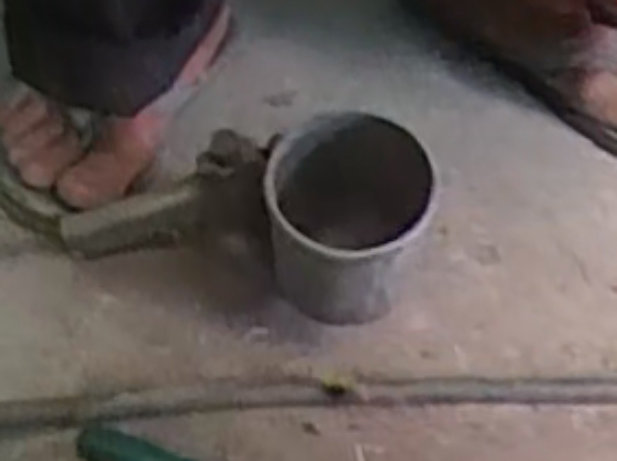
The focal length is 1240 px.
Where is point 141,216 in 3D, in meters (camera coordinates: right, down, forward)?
(-0.096, -0.008, 0.707)

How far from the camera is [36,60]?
686 millimetres

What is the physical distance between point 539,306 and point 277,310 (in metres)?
0.169

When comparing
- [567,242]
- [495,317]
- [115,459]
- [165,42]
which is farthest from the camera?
[567,242]

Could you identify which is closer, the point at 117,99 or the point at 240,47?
the point at 117,99

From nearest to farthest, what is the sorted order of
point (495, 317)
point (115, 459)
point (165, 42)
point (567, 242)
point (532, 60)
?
point (115, 459) → point (165, 42) → point (495, 317) → point (567, 242) → point (532, 60)

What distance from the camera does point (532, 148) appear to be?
929 mm

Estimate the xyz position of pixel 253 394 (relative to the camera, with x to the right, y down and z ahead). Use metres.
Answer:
(-0.029, 0.087, 0.659)

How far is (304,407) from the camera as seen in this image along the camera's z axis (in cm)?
66.2

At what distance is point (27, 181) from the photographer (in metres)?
0.755

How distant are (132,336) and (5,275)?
8.9cm

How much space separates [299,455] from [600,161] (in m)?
0.397

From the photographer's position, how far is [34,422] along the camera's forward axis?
60.0cm

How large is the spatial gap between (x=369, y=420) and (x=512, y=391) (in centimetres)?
9.0

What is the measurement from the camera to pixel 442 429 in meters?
0.674

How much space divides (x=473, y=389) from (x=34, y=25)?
313mm

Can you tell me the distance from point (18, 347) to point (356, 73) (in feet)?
1.253

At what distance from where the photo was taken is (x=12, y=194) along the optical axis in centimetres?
75.1

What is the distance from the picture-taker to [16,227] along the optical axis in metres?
0.743

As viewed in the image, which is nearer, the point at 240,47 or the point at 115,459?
the point at 115,459

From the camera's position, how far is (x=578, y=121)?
0.937 m

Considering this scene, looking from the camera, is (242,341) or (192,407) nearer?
(192,407)

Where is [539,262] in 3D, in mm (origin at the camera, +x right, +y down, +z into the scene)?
(147, 21, 814)
